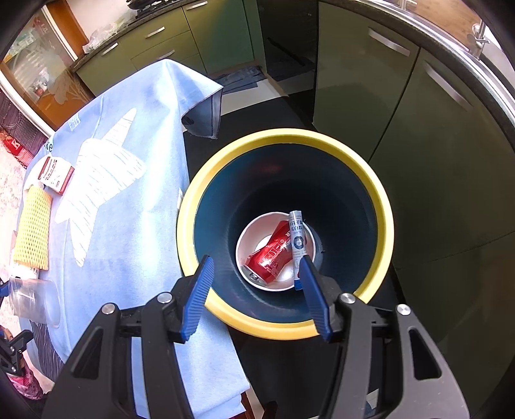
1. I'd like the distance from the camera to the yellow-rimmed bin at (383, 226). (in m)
0.174 m.
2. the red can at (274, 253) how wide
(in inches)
1.9 in.
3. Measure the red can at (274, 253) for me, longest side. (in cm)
8.0 cm.
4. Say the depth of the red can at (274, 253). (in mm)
307 mm.
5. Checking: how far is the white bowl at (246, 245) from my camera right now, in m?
0.333 m.
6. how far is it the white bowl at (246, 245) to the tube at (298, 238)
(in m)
0.090 m.
